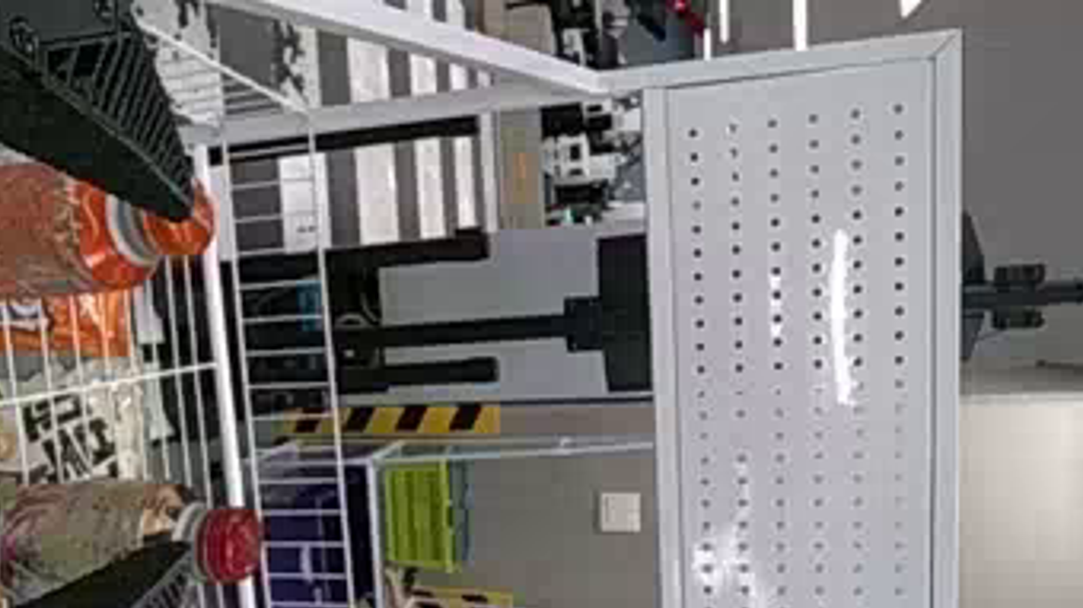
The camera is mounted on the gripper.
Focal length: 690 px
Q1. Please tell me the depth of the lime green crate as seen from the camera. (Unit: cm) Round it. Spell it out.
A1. one hundred ninety-seven centimetres

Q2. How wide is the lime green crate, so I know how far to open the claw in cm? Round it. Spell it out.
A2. twenty centimetres

